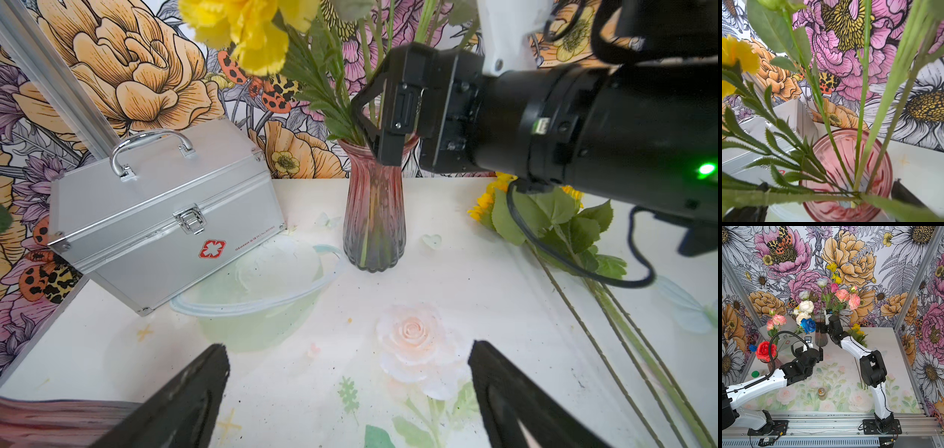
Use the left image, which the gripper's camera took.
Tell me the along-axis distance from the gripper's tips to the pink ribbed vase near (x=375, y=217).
23.3 cm.

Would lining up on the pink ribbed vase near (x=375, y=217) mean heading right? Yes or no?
Yes.

